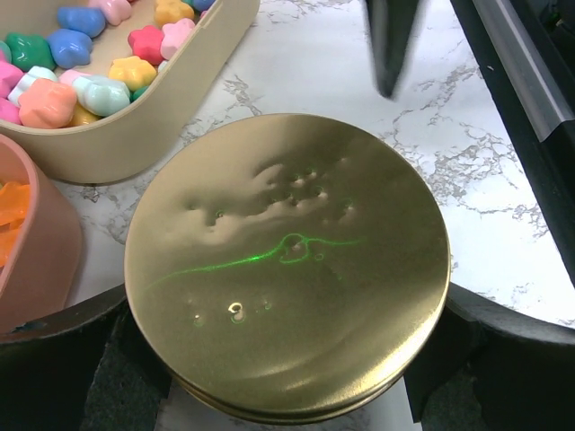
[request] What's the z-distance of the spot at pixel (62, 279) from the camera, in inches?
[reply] The spot at pixel (62, 279) sits about 5.3 inches away.
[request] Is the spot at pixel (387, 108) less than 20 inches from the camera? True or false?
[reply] true
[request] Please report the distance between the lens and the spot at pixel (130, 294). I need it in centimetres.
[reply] About 8.1 centimetres from the camera.
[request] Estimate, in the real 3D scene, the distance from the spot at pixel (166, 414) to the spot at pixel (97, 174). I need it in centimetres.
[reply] 10.4 centimetres
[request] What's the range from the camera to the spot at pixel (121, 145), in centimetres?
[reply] Roughly 14.7 centimetres from the viewpoint.
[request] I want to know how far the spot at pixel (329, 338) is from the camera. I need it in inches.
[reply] That's 3.0 inches.
